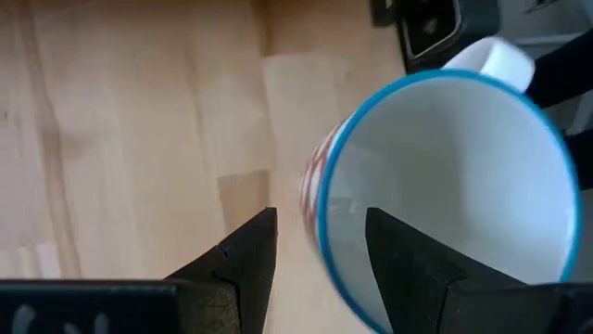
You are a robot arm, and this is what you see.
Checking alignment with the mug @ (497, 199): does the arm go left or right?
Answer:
right
